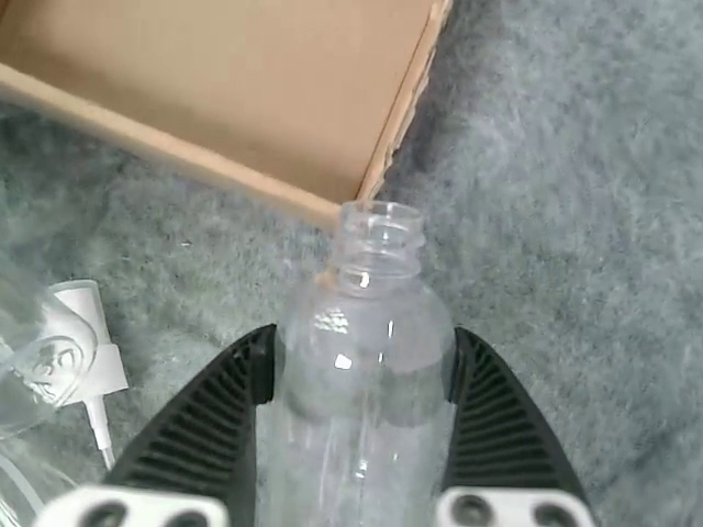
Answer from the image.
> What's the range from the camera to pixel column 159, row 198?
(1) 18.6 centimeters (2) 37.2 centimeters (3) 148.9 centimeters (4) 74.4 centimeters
(1) 18.6 centimeters
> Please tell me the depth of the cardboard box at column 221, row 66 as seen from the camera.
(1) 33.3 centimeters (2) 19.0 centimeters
(2) 19.0 centimeters
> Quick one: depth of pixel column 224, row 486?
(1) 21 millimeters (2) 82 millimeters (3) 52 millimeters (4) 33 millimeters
(2) 82 millimeters
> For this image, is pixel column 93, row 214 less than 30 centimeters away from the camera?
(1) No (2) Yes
(2) Yes
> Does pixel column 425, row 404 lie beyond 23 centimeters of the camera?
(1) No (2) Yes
(1) No
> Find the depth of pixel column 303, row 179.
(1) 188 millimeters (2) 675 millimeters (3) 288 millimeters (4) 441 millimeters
(1) 188 millimeters
